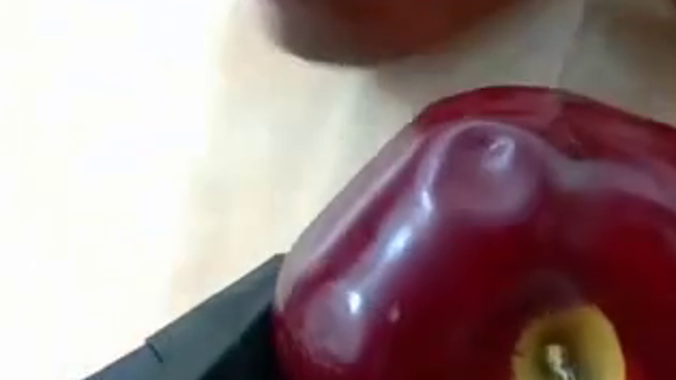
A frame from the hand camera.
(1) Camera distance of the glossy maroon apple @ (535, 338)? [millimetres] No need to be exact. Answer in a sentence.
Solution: It's 72 mm away.
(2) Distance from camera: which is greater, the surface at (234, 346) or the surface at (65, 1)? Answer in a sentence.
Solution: The surface at (65, 1) is further.
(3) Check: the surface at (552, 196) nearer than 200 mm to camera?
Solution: Yes.
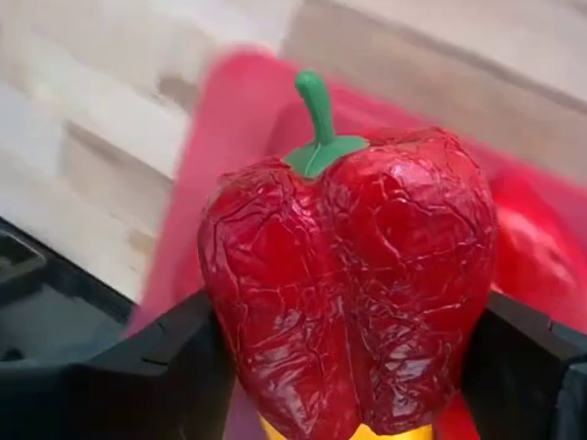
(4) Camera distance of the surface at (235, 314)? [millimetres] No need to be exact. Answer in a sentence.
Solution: It's 78 mm away.
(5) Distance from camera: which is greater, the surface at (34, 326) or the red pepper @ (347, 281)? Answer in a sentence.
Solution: The surface at (34, 326) is further.
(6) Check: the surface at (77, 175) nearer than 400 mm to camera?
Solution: Yes.
